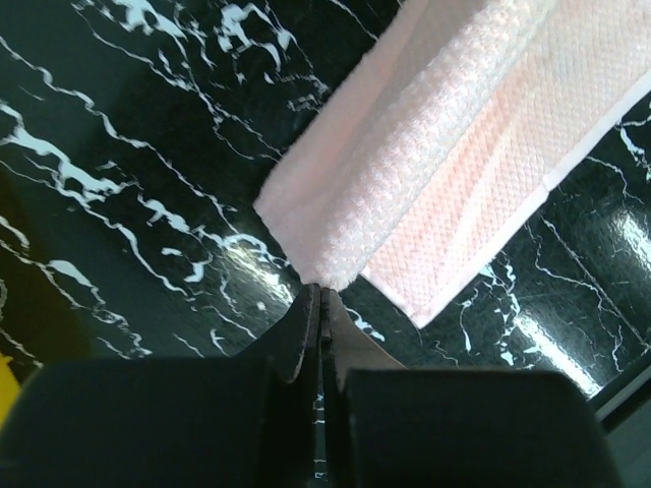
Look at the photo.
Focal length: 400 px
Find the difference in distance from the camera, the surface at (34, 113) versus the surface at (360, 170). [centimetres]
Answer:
It's 6.3 cm deeper.
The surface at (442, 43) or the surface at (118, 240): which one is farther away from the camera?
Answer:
The surface at (118, 240) lies farther out.
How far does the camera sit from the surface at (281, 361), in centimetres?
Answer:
Roughly 7.9 cm.
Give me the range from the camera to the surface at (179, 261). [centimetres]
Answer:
I'd estimate 25.4 cm.
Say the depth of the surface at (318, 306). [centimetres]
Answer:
Estimated at 12.0 cm.
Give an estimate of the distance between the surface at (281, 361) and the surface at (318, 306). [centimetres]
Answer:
My estimate is 4.2 cm.
